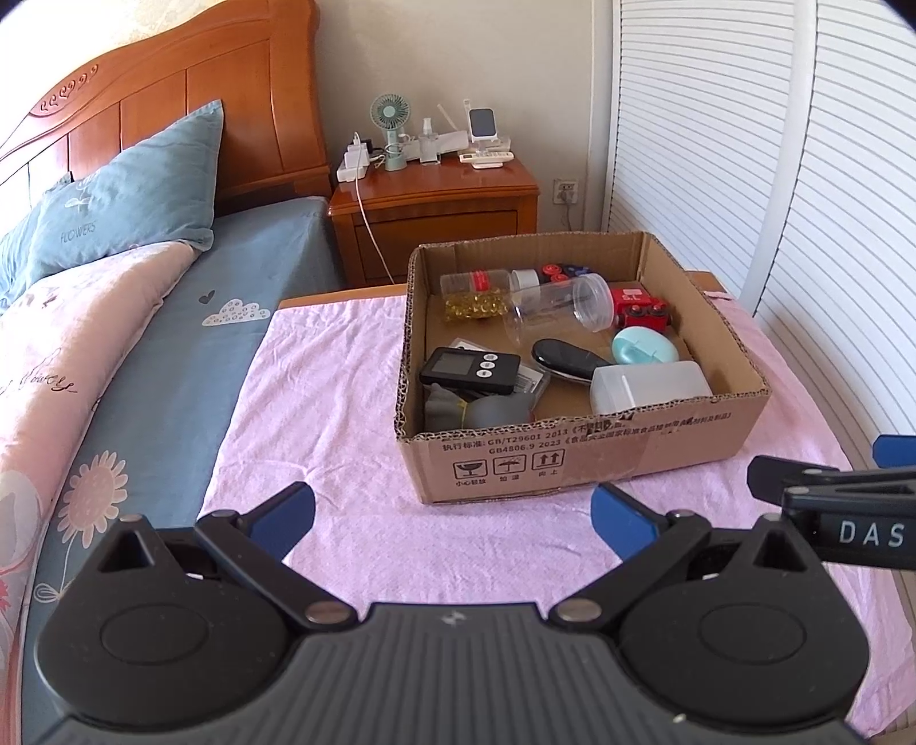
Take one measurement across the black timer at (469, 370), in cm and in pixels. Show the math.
True size ≈ 7.0 cm
Edge pixels: (423, 366), (517, 376)
Apparent size = √((517 - 423)² + (376 - 366)²) = 95 px
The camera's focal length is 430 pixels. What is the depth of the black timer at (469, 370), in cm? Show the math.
Depth = focal length × true size / apparent size = 430 × 7.0 / 95 = 31.7 cm
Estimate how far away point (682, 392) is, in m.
0.268
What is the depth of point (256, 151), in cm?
90.6
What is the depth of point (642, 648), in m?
0.048
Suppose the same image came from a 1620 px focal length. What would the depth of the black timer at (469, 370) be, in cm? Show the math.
Depth = focal length × true size / apparent size = 1620 × 7.0 / 95 = 119.4 cm
